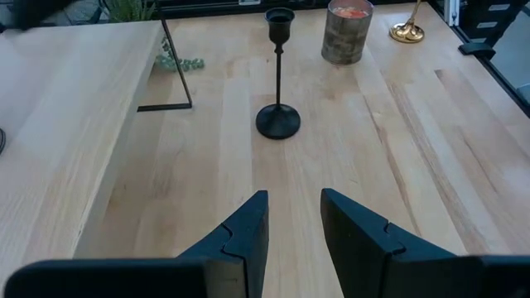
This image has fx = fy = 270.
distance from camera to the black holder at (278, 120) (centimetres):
40.6
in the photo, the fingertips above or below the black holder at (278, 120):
below
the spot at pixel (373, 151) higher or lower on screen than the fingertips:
higher
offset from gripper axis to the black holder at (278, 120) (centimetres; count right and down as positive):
0.6, 3.8
